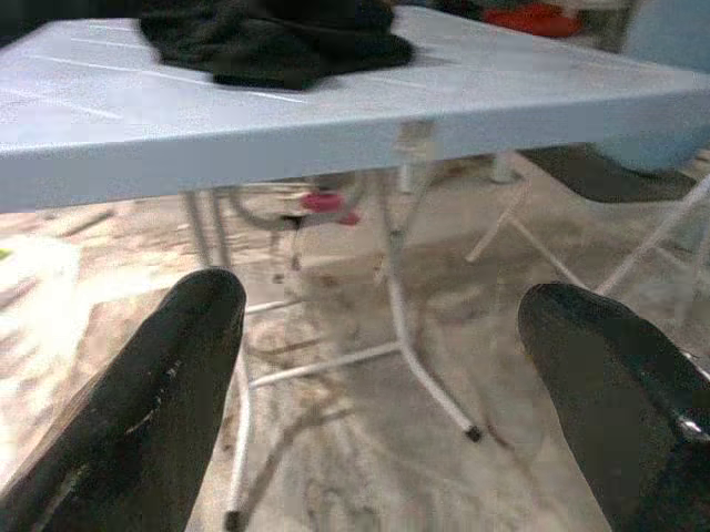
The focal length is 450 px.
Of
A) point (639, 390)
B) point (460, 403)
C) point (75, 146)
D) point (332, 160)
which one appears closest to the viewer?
point (639, 390)

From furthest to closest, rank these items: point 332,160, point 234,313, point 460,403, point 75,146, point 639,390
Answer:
point 460,403
point 332,160
point 75,146
point 234,313
point 639,390

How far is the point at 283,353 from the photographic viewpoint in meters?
1.10

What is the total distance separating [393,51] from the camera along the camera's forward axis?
49.1 cm

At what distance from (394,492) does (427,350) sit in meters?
0.36

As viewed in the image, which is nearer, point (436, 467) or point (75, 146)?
point (75, 146)

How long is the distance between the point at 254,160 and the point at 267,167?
1.1cm

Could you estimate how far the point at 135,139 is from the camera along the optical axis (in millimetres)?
306

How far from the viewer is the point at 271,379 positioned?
0.88 metres

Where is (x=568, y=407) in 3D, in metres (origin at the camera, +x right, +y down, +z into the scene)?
(0.040, 0.027, 0.085)

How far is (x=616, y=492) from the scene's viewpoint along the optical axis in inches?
2.82

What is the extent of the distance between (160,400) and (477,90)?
436 millimetres

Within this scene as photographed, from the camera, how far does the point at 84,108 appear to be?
1.180ft

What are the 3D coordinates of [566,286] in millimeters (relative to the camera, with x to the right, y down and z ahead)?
(42, 4, 90)

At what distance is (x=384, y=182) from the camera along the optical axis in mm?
885

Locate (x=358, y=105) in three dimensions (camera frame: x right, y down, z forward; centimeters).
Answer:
(0.2, -13.3, 37.5)

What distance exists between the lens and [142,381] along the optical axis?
0.201 ft

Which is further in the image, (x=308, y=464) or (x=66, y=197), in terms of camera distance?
(x=308, y=464)

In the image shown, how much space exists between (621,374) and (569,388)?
0.057ft

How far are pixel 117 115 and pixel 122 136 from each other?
52mm

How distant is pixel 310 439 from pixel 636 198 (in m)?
0.84

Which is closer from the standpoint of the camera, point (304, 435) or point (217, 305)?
point (217, 305)

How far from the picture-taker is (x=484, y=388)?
102.1 centimetres
